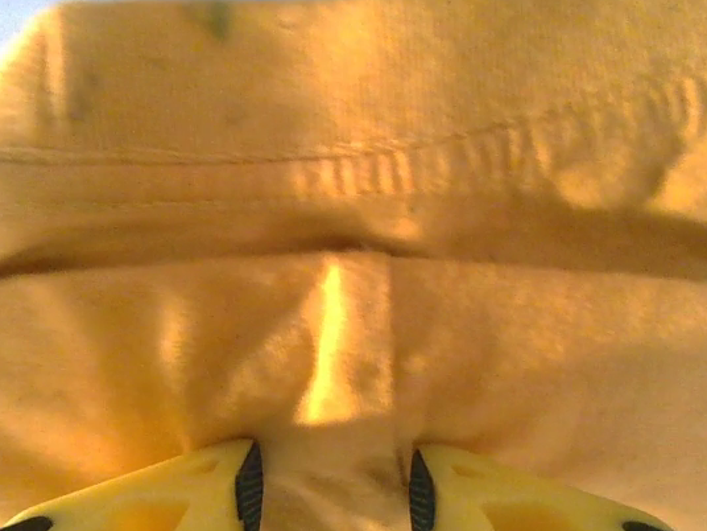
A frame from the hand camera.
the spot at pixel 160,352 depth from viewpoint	0.074 meters
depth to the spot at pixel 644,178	0.079 meters
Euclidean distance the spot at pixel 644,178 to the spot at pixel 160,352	0.076 meters
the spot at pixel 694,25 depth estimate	0.074 meters
